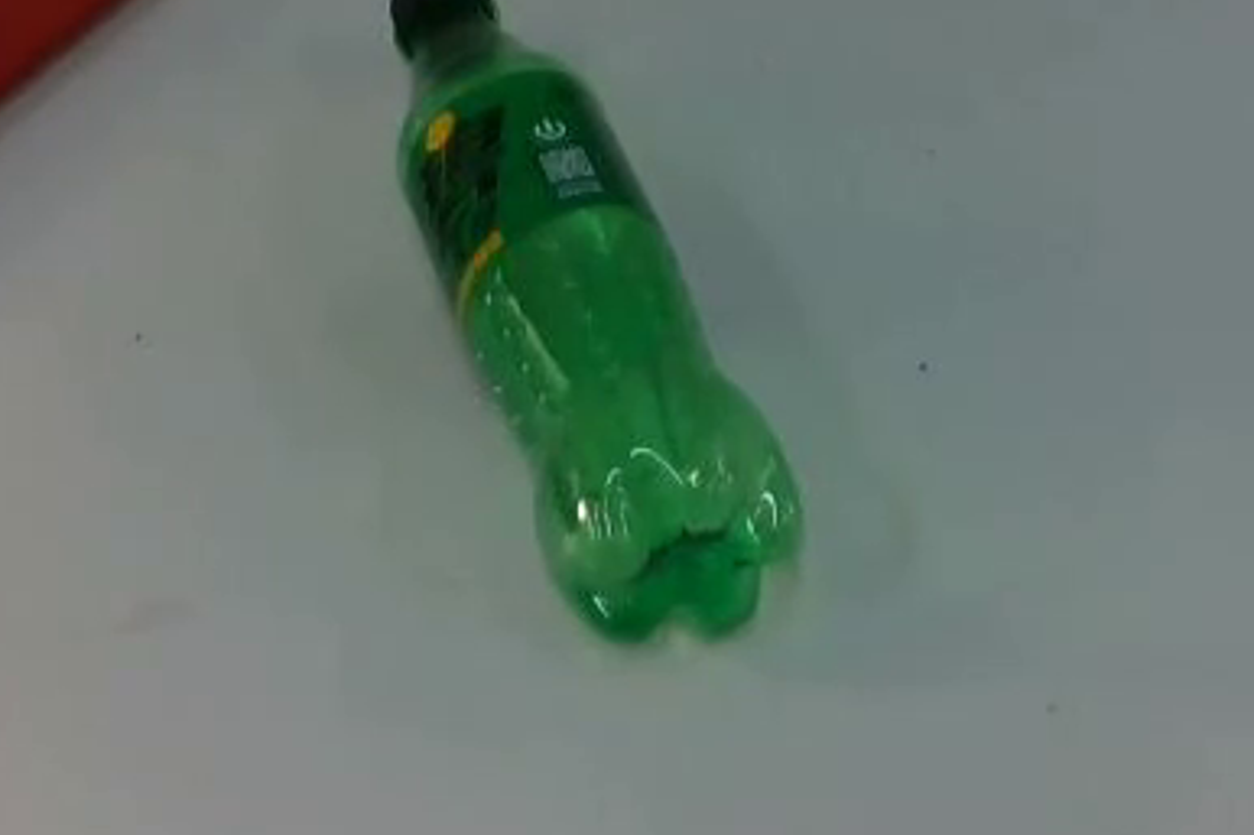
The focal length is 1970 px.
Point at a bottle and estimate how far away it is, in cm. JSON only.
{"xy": [664, 475], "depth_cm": 44.9}
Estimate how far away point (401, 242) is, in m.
0.570
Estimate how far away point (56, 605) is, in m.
0.492
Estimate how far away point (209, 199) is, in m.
0.587
